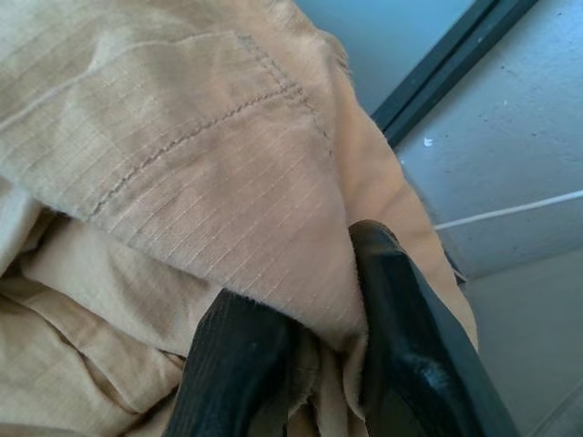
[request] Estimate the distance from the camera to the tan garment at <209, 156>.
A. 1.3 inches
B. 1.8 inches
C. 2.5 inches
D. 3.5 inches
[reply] C.
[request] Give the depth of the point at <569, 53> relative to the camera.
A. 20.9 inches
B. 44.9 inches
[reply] A.
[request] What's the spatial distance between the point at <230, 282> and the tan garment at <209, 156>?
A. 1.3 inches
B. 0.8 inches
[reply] B.
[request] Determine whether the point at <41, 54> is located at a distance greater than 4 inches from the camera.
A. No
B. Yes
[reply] A.
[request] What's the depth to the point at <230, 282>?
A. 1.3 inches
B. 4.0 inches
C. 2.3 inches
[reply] C.
